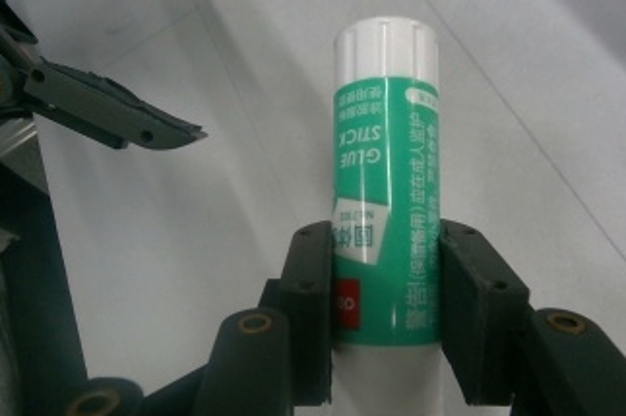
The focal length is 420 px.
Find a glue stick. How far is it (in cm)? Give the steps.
Position in the image: (388, 407)
Edge pixels: (334, 240), (437, 240)
Size in pixels = 437 − 334 = 103 px
Physical size ≈ 1.9 cm
Distance = focal length × physical size ÷ size in pixels = 420 × 1.9 ÷ 103 = 7.7 cm
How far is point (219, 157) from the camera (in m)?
0.18
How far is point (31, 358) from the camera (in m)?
0.26
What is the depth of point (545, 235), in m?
0.14
